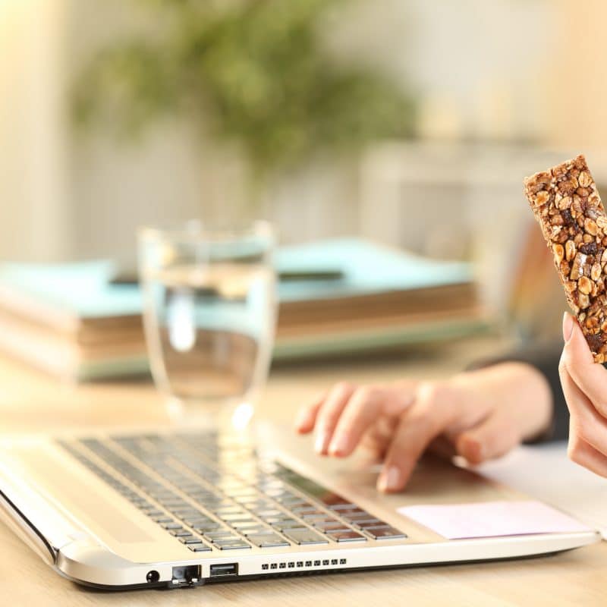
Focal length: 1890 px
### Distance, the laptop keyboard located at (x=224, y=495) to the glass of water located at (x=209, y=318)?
27.0 cm

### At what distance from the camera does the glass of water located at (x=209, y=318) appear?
122.8 cm

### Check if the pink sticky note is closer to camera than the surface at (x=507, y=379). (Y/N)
Y

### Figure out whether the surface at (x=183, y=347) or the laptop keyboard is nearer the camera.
The laptop keyboard

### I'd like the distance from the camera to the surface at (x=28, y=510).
93.6 cm

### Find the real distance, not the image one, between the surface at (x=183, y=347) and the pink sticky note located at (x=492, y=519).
35.3 cm

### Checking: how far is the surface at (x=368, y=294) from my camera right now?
147.3 cm

